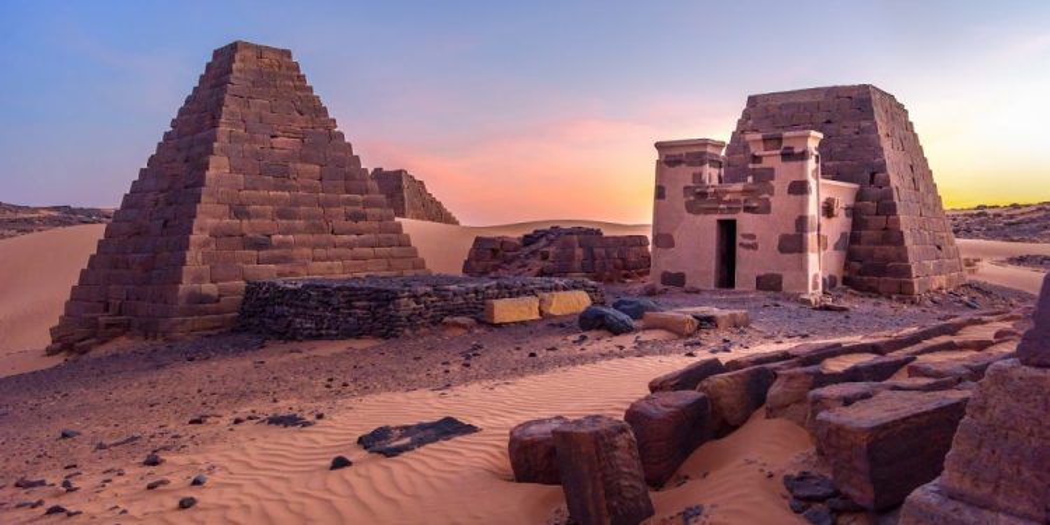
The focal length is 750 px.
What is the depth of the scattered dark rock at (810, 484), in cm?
404.3
